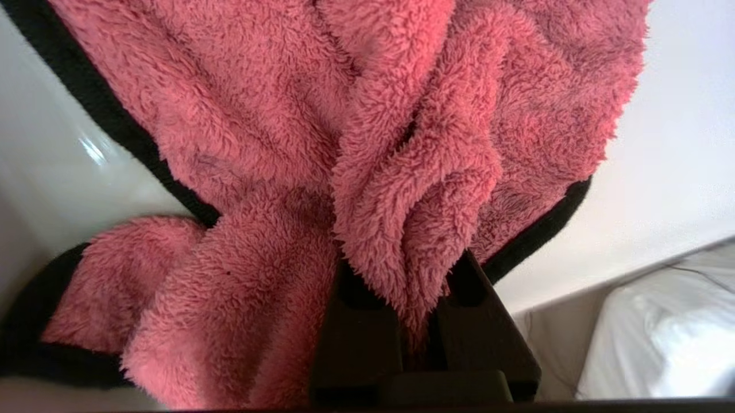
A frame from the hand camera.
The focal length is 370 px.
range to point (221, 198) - 11.8 cm.
